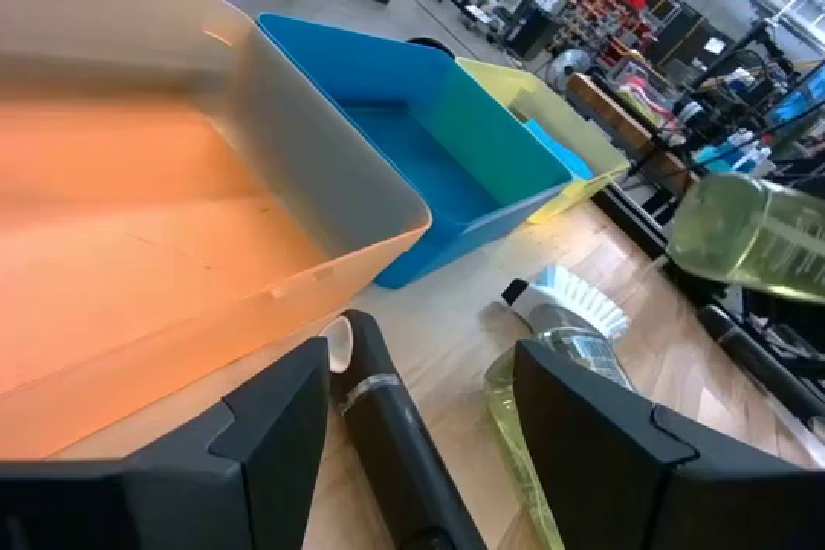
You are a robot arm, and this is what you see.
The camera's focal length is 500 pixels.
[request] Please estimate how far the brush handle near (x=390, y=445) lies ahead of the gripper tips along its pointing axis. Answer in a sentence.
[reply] Only counting the approach direction, the brush handle near (x=390, y=445) is forward of the fingertip plane by 69 millimeters.
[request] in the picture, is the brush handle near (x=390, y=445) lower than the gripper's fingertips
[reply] Yes.
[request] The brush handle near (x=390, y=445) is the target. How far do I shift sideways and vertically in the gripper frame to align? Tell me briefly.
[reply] It's 8 millimeters left and 76 millimeters down.
